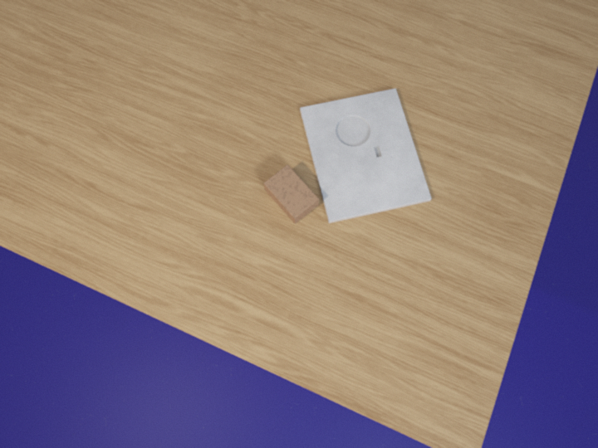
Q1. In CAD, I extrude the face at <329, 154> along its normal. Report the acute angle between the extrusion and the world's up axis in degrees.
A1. Approximately 0 deg

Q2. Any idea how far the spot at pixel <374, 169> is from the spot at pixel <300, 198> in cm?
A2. Approximately 12.1 cm

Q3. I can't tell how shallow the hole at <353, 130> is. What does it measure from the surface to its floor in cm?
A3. Approximately 0.5 cm

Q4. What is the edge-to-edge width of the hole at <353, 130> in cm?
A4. Approximately 5.2 cm

